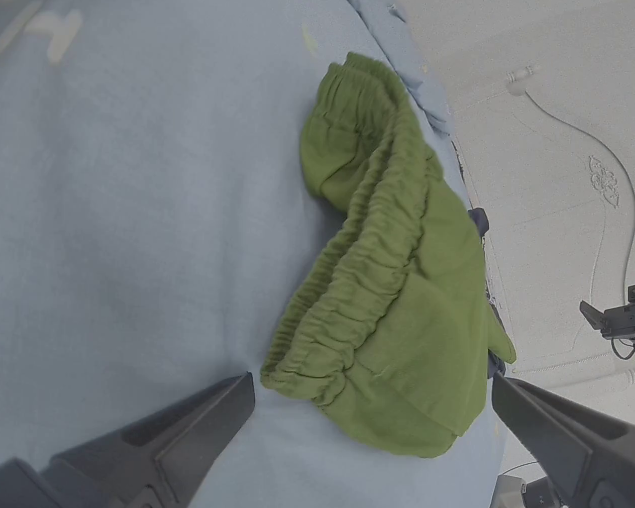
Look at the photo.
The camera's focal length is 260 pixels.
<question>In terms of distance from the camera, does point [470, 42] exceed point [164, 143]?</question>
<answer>yes</answer>
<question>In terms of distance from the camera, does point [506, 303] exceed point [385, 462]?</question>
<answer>yes</answer>
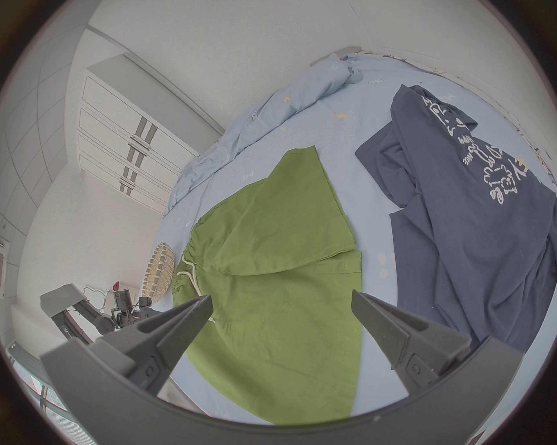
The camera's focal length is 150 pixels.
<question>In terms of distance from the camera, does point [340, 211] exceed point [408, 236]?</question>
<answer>yes</answer>
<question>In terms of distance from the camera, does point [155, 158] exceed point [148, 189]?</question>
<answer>no</answer>
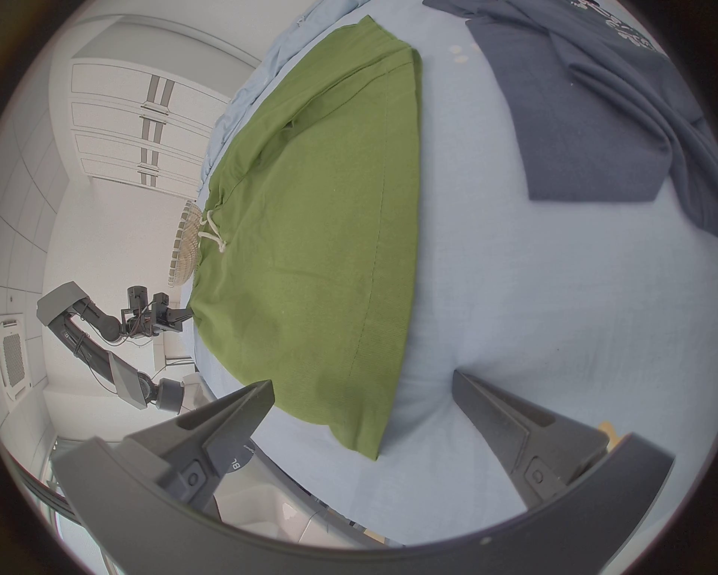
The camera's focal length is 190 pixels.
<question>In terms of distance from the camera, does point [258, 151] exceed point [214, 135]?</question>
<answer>no</answer>
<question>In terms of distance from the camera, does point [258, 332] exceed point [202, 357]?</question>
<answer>no</answer>
